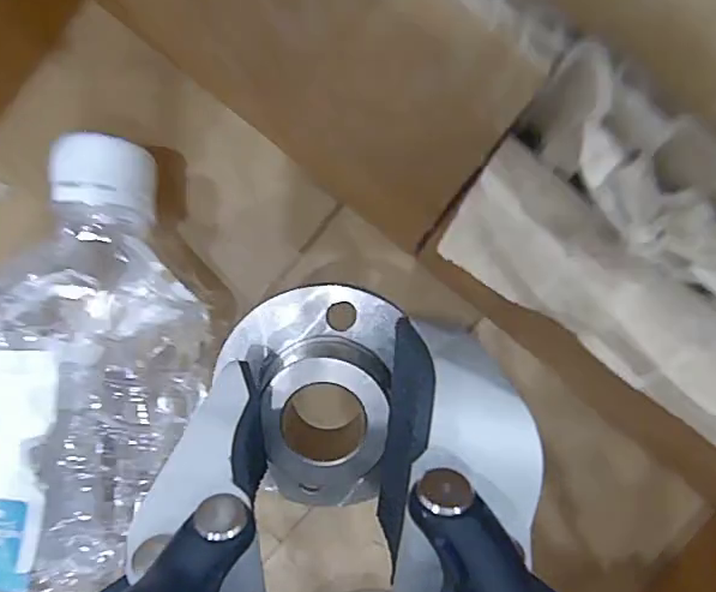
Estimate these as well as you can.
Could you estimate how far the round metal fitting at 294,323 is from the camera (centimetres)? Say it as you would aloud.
fifteen centimetres

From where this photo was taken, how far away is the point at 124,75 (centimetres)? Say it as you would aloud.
twenty-one centimetres

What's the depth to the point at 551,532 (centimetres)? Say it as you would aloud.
twenty-one centimetres

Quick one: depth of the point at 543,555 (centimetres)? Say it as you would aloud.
twenty-one centimetres

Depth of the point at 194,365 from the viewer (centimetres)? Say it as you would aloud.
eighteen centimetres

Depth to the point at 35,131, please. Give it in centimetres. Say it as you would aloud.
twenty-one centimetres

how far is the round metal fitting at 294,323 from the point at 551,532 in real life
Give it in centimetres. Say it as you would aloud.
fourteen centimetres

